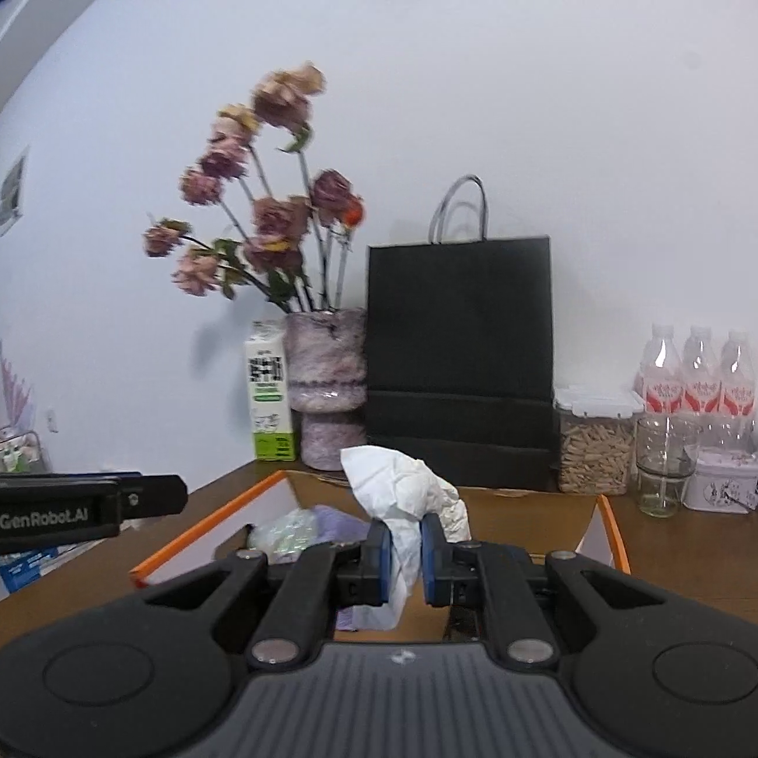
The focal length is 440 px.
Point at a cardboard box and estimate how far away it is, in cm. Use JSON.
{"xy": [266, 364], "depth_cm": 67.8}
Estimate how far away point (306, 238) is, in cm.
57.6
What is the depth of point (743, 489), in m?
0.42
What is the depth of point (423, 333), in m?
0.56
